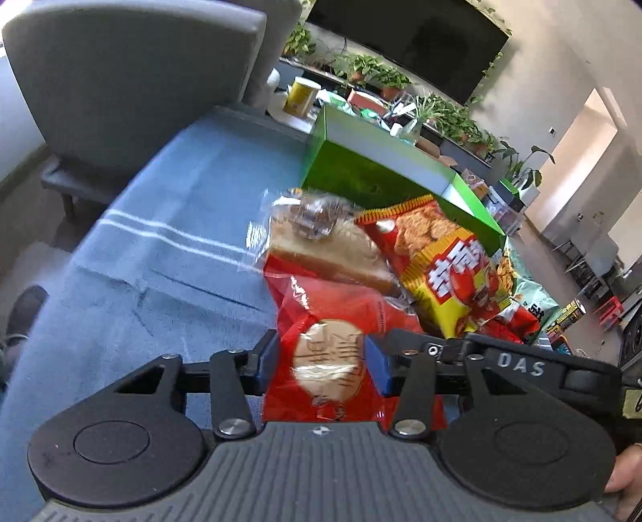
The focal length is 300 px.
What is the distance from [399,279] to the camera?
9.79 inches

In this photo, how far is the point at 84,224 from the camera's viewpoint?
72.6 cm

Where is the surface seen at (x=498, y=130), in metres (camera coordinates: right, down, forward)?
(1.801, -1.402, 2.435)

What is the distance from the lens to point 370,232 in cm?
25.7

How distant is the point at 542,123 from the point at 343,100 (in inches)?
110.37

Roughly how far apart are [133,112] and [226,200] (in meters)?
0.382

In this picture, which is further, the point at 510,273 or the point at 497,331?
the point at 510,273

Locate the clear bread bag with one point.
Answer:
[321, 249]

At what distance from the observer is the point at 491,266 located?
0.232 metres

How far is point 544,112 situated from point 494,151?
88.0 centimetres

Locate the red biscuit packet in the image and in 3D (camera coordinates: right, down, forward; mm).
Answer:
(321, 313), at (0, 24, 157)

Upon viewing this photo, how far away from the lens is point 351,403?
131 millimetres

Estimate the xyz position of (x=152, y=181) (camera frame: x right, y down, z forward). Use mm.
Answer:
(-151, -78, 232)

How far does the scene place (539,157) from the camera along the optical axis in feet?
8.372

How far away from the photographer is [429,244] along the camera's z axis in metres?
0.227

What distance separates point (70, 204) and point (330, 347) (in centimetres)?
96.8

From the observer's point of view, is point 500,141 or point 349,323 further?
point 500,141

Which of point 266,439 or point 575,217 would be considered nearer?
point 266,439

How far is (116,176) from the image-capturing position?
2.011 ft
